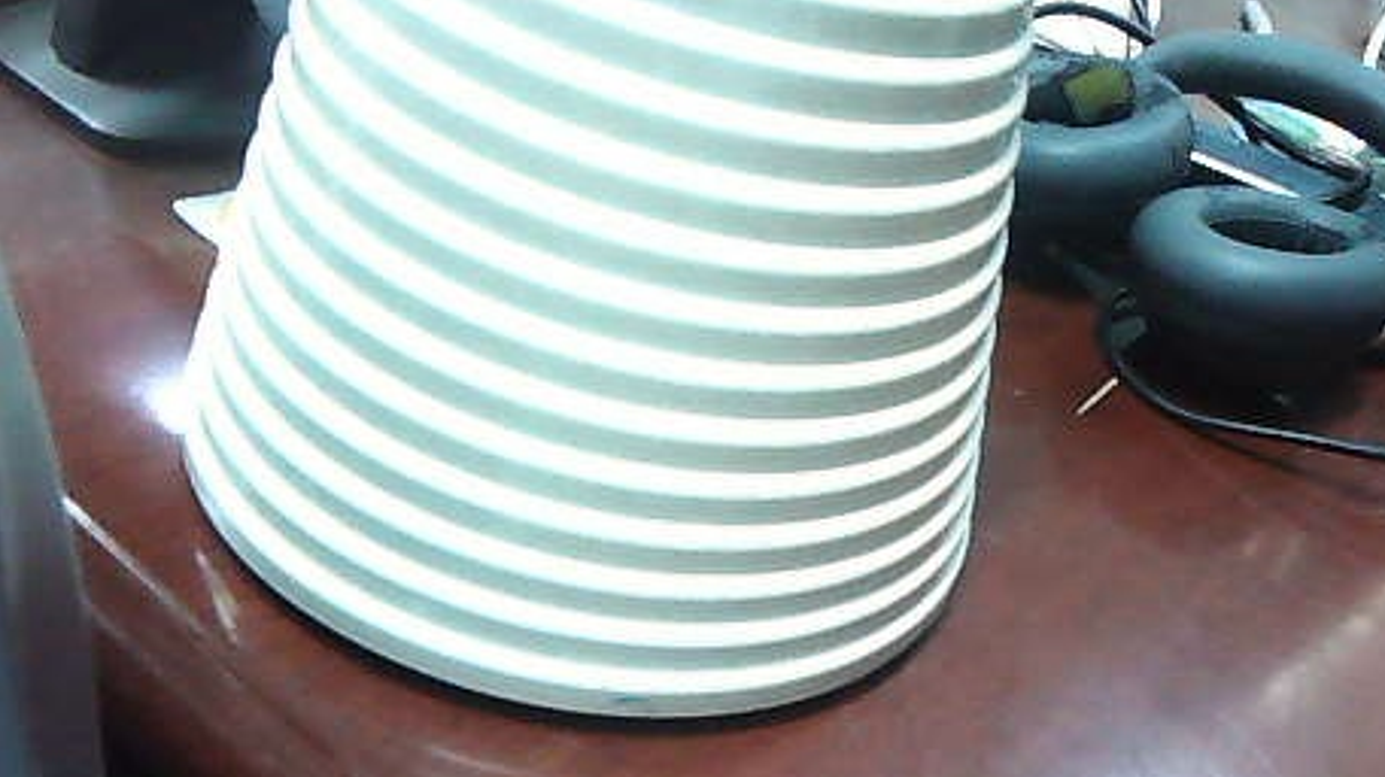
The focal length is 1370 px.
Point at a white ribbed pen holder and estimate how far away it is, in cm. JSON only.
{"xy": [602, 314], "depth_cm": 21.7}
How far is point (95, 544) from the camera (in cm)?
25.2
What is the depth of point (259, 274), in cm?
23.7
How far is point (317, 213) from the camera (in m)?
0.223
